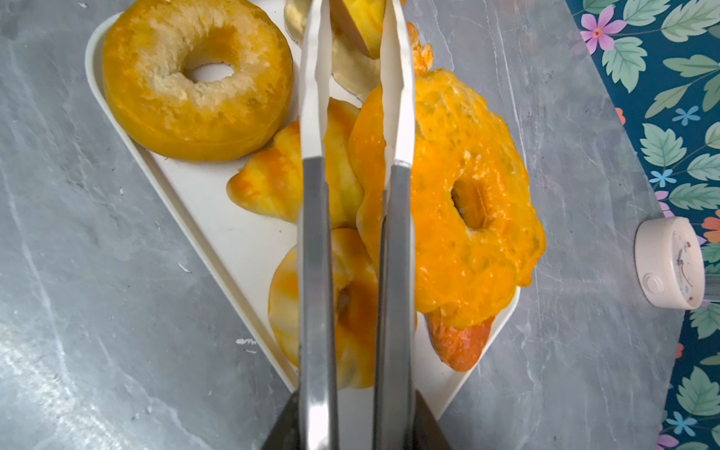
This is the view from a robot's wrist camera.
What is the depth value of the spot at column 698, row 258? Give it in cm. 46.8 centimeters
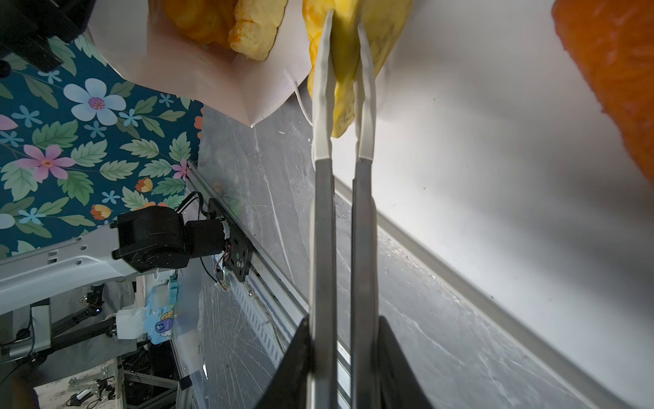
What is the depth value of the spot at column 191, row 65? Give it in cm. 26.9 centimeters
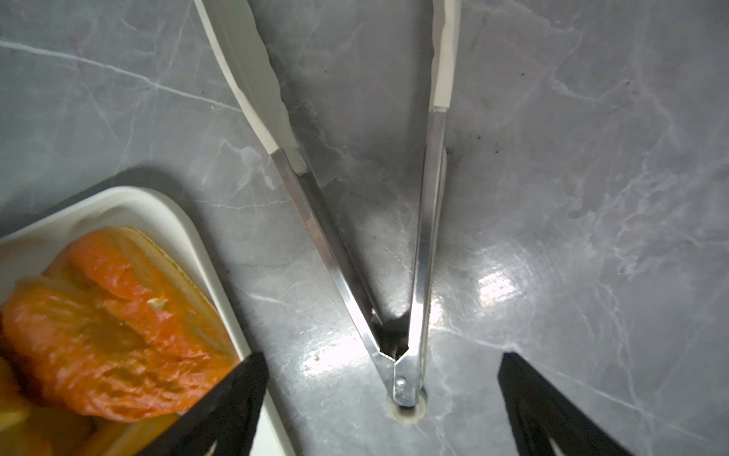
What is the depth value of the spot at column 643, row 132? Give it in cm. 11.6 centimeters
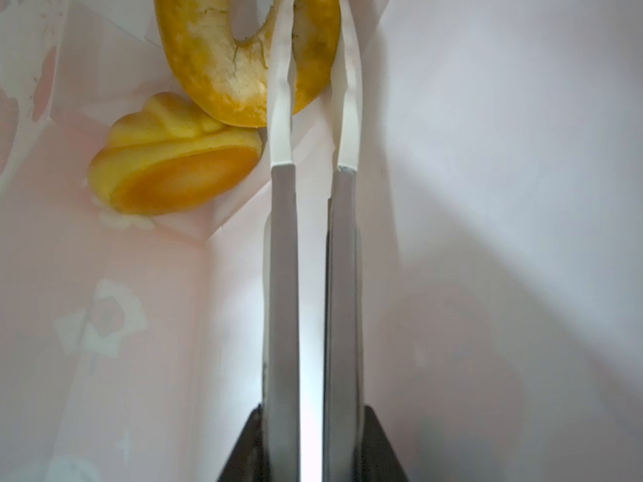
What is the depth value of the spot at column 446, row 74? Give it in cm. 9.9 centimeters
